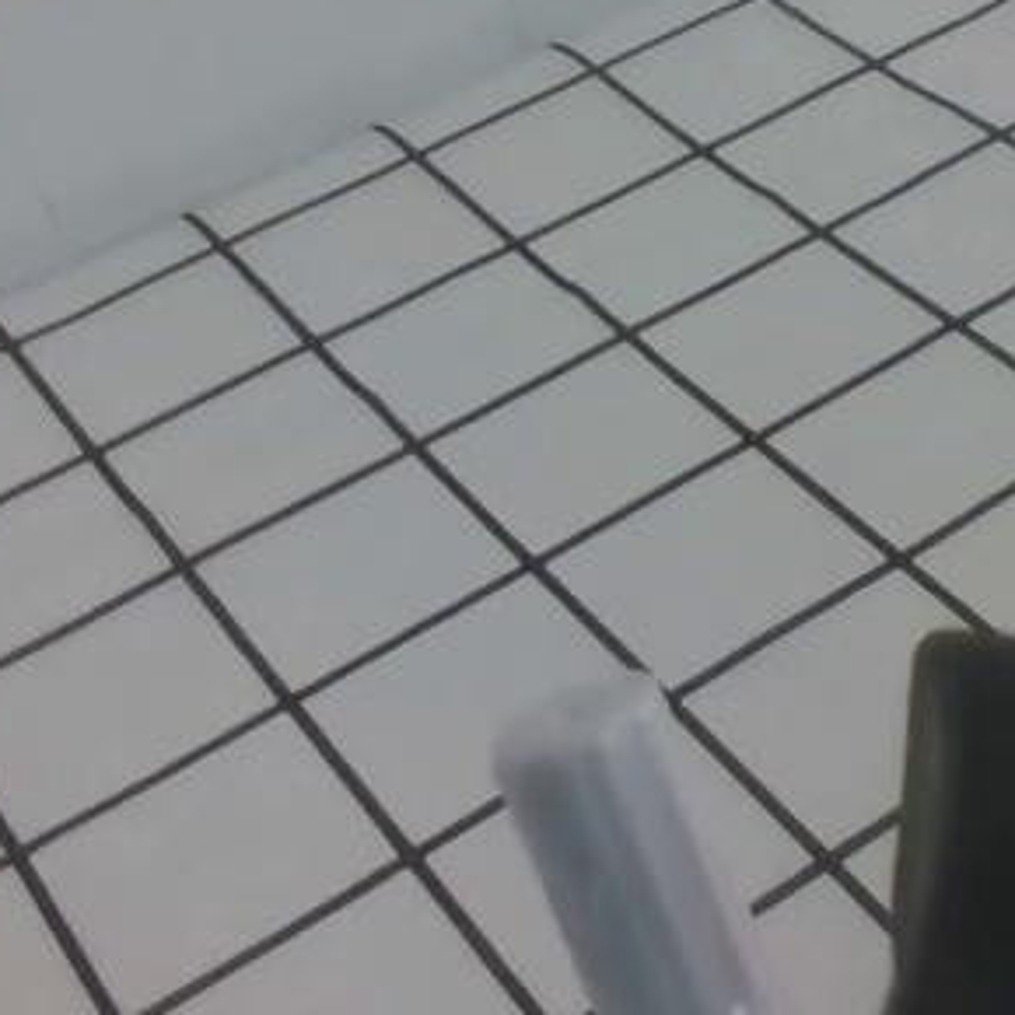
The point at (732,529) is 0 cm above the table.
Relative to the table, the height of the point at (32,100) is 4 cm.
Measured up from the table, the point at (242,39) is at 3 cm.
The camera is 26 cm above the table.
